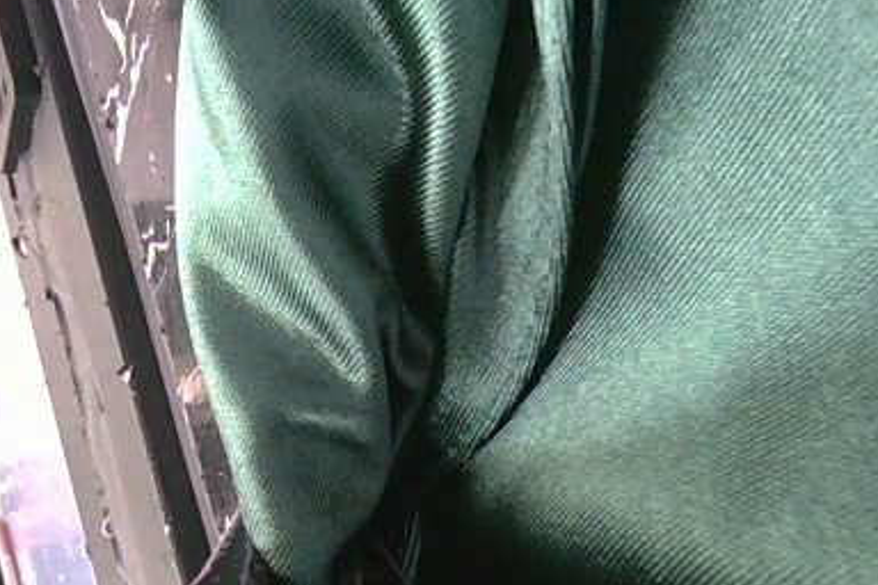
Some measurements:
Under 0.045 m from my fingertips to the green cloth seen at 613,183? Reply YES or NO.
NO

